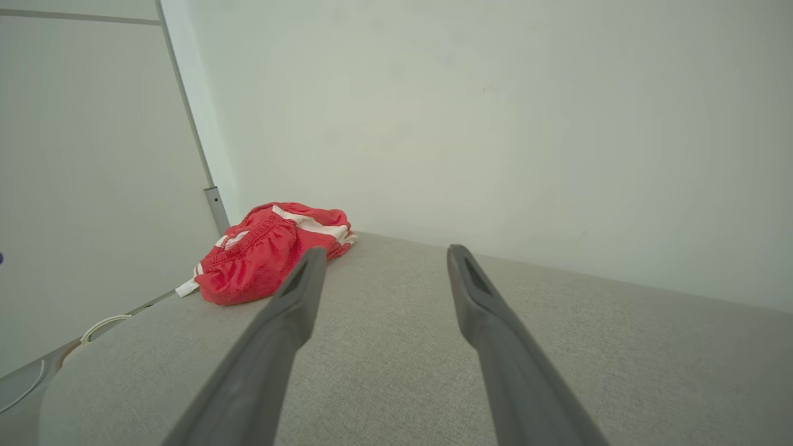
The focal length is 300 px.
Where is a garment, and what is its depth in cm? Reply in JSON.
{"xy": [240, 273], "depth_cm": 38.1}
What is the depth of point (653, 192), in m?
0.424
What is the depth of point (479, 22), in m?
0.488
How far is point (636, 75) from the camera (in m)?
0.396
